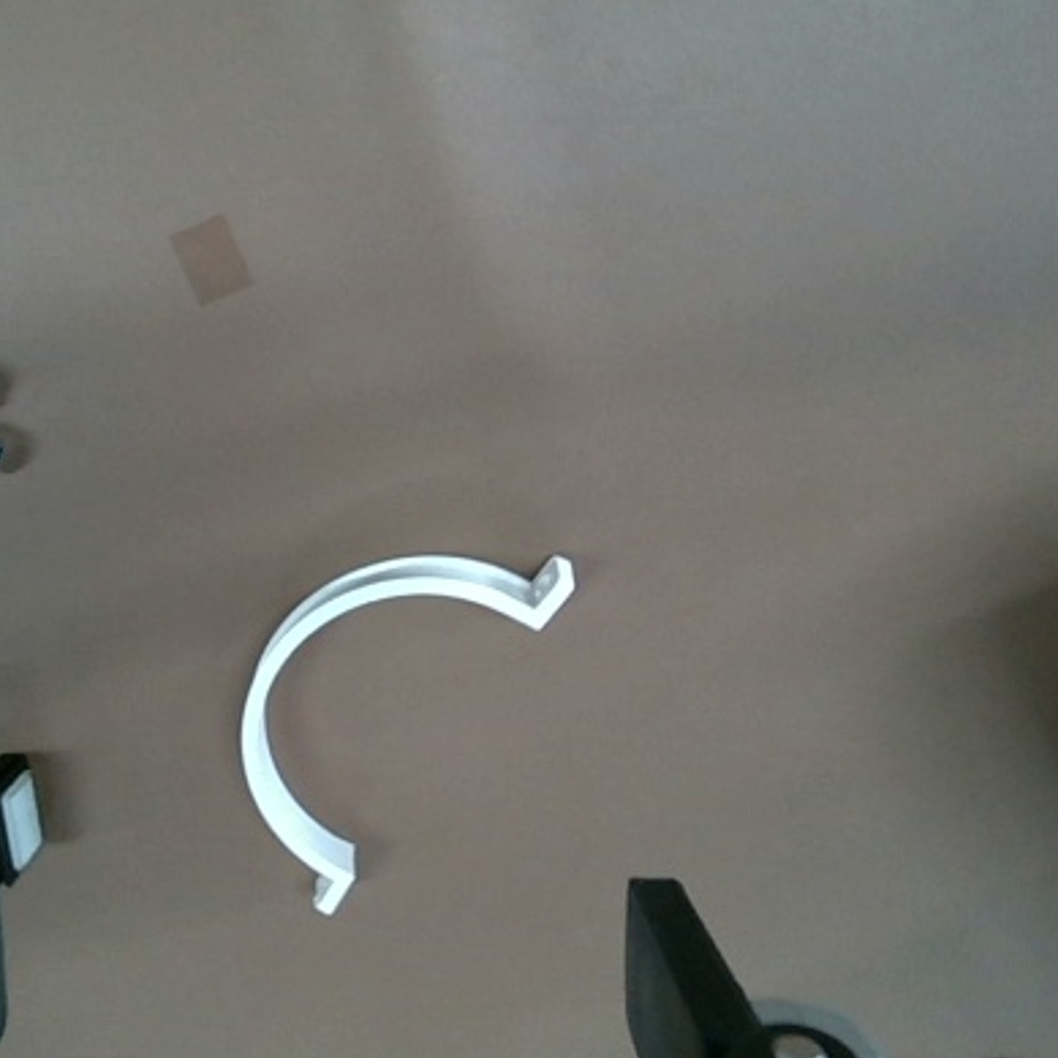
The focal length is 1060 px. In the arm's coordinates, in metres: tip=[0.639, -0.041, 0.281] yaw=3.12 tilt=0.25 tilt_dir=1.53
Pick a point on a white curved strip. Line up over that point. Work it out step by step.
White curved strip: pixel (520, 599)
Spot straight below the gripper: (362, 425)
Gap right in the image ~ 0.065 m
Gap up in the image ~ -0.073 m
Image right, in the arm's axes = (cos(yaw), sin(yaw)) = (cos(3.12), sin(3.12)) = (-1.000, 0.022)
Image up, in the arm's axes = (-sin(yaw), cos(yaw)) = (-0.022, -1.000)
Move = gap right * image right + gap up * image up = 0.065 * (-1.000, 0.022) + (-0.073) * (-0.022, -1.000) = (-0.063, 0.074) m
New position = tip + move = (0.639, -0.041) + (-0.063, 0.074) = (0.576, 0.033) m
Distance to move = sqrt((-0.063)**2 + 0.074**2) = 0.097 m
Lined up to begin with (within 0.02 m)? 0.097 >= 0.02, so no
